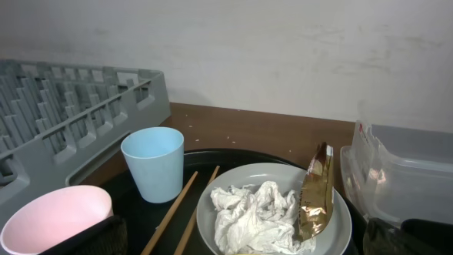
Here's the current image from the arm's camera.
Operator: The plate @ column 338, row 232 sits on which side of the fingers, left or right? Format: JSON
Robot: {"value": "right"}
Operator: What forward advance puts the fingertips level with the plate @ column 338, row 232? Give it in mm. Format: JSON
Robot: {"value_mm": 153}
